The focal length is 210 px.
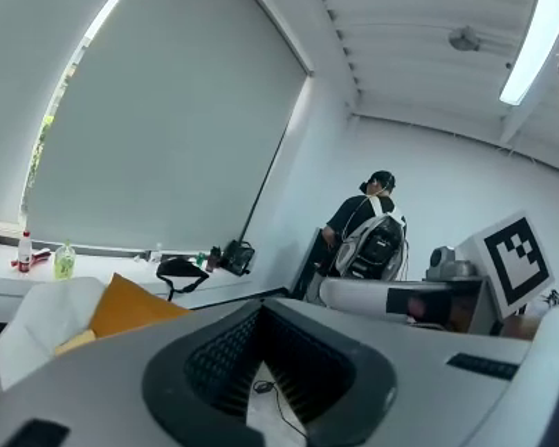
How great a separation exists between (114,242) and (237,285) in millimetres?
1202

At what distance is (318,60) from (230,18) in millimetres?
1130

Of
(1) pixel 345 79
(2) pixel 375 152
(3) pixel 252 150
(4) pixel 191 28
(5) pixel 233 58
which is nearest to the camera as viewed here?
(4) pixel 191 28

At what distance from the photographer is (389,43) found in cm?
151.5

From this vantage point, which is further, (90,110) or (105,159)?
(105,159)

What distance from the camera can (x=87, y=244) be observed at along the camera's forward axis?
0.934 m

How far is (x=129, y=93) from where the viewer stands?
81.3cm

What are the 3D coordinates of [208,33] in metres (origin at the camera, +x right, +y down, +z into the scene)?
(-0.442, -1.236, 0.989)

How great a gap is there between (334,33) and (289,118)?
1004 millimetres

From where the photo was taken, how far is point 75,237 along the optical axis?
0.858 meters

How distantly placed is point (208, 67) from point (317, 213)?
90.33 inches

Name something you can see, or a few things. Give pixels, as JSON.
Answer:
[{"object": "seat", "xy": [35, 328]}]

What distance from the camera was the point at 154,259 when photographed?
122.0 centimetres

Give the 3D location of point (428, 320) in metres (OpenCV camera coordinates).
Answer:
(0.122, 0.081, 0.148)

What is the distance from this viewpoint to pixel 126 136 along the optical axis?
0.908 m

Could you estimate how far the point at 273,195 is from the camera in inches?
83.03

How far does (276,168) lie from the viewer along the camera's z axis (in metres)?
2.112

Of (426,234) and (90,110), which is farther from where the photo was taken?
(426,234)
